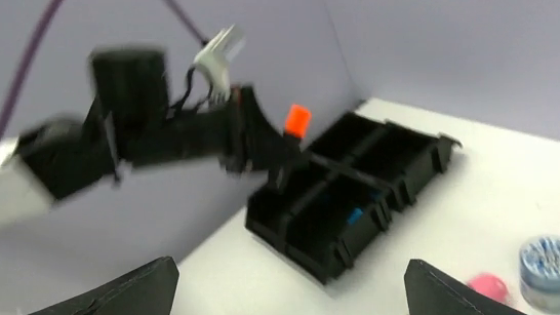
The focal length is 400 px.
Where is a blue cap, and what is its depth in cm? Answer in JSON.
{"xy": [549, 260], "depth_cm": 46.7}
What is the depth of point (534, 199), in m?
0.614
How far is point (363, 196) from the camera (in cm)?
71.0
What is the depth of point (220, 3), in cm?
74.5
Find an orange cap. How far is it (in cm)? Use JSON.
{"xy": [298, 117], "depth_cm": 49.2}
